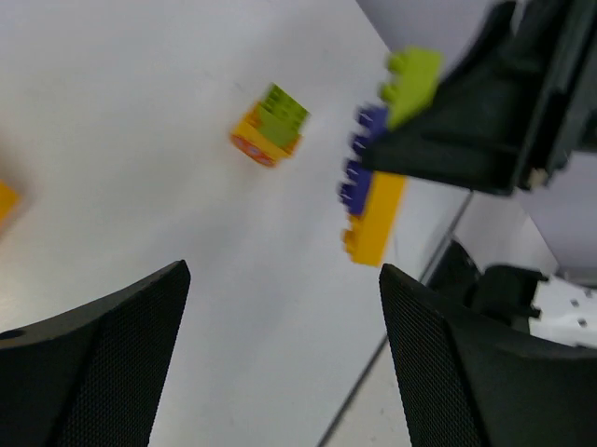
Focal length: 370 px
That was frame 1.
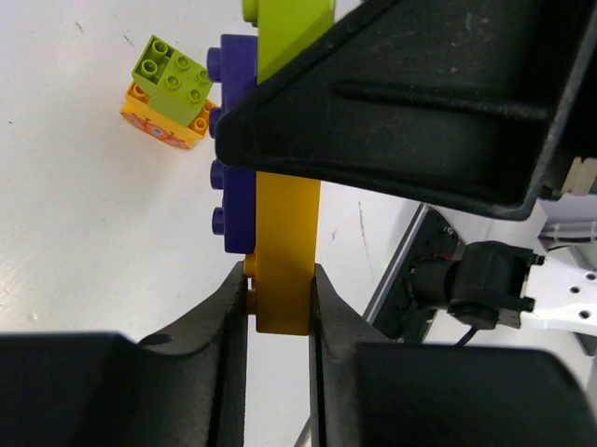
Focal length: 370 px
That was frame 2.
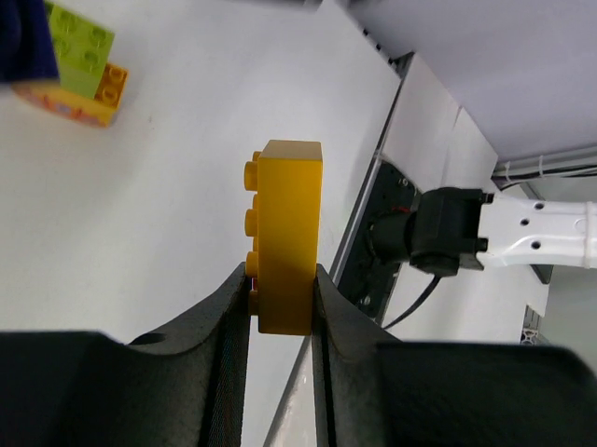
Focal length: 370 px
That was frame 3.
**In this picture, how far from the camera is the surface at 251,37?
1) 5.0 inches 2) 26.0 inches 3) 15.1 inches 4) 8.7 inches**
3

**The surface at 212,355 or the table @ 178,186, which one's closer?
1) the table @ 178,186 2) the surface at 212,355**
2

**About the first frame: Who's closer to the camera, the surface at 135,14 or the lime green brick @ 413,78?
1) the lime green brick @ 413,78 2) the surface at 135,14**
1

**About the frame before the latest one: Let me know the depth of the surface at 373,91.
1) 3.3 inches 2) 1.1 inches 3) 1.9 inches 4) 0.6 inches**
1

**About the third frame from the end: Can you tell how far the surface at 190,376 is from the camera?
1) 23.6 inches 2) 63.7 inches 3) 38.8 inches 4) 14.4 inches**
4

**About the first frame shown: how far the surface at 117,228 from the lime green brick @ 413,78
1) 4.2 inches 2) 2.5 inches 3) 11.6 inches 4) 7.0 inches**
3

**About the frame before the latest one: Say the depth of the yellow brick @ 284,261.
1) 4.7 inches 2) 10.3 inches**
1

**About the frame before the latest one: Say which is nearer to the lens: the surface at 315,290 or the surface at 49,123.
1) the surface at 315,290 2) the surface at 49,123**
1

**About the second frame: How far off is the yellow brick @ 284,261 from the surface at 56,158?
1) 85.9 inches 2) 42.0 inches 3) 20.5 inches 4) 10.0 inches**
4

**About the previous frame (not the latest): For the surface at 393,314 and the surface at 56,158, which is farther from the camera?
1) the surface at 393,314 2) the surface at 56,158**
1

